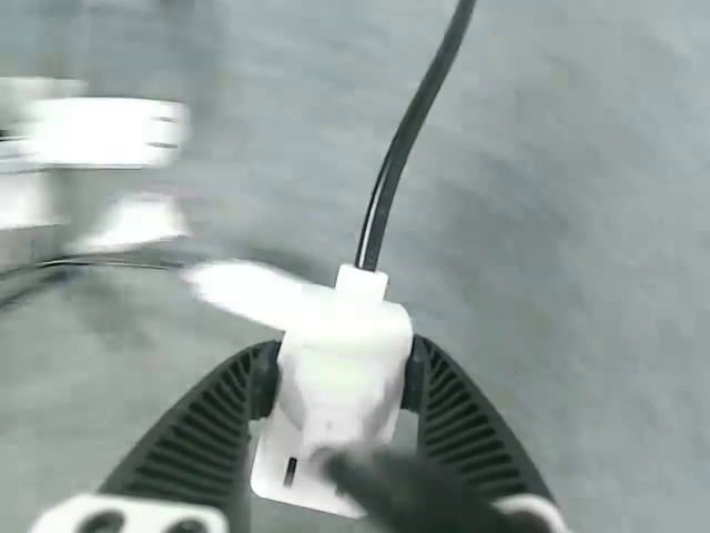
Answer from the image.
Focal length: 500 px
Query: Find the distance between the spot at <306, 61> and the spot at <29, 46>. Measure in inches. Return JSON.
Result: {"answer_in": 5.2}
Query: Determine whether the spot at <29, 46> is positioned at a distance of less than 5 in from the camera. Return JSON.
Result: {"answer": false}
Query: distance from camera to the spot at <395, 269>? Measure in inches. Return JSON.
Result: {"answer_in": 10.2}
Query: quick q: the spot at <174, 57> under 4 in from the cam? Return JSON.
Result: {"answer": false}
